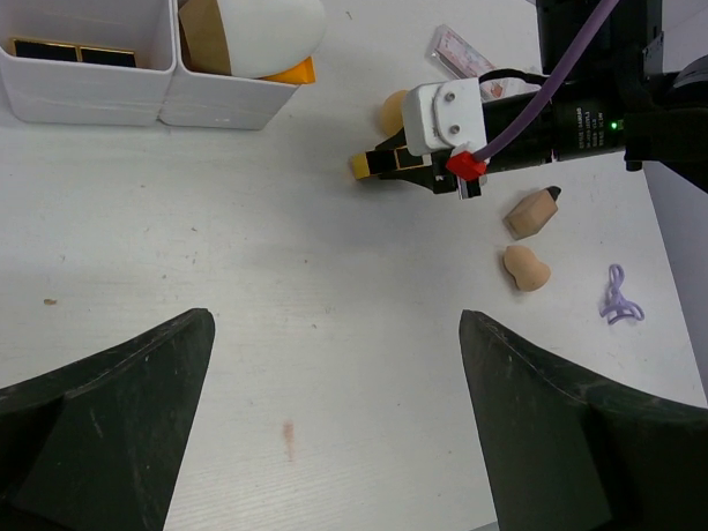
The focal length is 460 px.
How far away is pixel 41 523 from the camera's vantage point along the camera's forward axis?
0.238 feet

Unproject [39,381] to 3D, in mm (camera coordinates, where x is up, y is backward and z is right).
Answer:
(-22, -86, -60)

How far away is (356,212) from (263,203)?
3.62 inches

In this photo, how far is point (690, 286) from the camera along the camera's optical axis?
77.0 cm

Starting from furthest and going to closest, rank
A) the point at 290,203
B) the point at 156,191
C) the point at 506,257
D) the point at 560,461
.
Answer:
the point at 506,257 → the point at 290,203 → the point at 156,191 → the point at 560,461

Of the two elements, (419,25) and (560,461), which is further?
(419,25)

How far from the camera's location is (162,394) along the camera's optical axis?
112 mm

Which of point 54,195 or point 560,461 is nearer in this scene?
point 560,461

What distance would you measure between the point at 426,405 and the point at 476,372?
0.999ft

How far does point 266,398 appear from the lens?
1.116ft

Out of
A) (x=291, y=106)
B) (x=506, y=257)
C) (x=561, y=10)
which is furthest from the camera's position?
(x=506, y=257)

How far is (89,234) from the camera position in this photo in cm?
30.5

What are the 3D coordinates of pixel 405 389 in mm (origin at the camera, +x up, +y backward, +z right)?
(-112, -408, 47)

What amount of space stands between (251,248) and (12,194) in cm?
16.1

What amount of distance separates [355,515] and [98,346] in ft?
0.752

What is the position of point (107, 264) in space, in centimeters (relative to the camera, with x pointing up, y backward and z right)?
(0.0, -30.6, -16.8)

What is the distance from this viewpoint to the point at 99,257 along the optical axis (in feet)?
1.000

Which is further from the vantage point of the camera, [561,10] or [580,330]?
[580,330]

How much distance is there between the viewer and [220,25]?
288 millimetres

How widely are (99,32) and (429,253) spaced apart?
0.331 metres

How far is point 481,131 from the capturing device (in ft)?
0.928

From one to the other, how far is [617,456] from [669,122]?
0.281 m

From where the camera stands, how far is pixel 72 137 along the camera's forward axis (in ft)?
1.031
